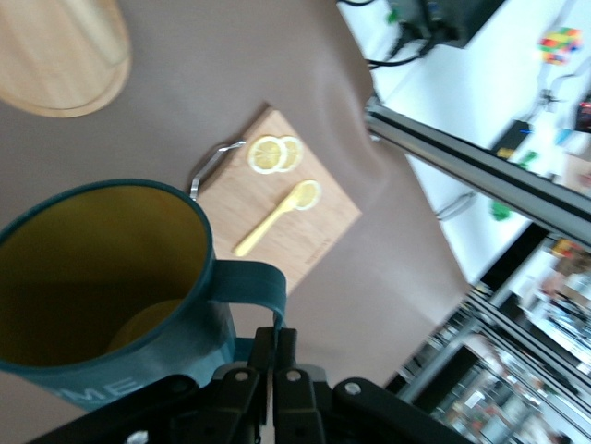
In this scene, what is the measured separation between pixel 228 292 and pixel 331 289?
75.9 centimetres

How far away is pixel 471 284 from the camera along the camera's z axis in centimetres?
152.5

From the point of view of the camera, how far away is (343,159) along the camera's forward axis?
646 millimetres

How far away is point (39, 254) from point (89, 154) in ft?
1.010

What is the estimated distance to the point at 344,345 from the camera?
3.614 ft

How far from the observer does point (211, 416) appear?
0.091 meters

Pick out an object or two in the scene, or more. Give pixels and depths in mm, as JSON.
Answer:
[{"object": "cup", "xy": [102, 278], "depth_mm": 170}]

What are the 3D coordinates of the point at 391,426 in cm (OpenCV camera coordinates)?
(2.4, 5.3, 9.3)

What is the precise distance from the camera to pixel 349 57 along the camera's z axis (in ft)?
1.754

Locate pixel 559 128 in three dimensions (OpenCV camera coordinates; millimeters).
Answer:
(860, -322, 1169)

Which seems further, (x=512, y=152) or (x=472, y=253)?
(x=472, y=253)

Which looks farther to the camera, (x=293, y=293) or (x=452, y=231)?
(x=452, y=231)

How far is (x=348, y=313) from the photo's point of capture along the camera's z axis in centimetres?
99.7

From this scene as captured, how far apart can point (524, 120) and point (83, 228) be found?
115.4 cm

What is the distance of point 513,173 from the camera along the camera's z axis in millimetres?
445

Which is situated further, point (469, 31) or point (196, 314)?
point (469, 31)

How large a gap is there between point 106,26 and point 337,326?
0.867 m

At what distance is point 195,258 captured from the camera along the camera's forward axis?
0.565 feet
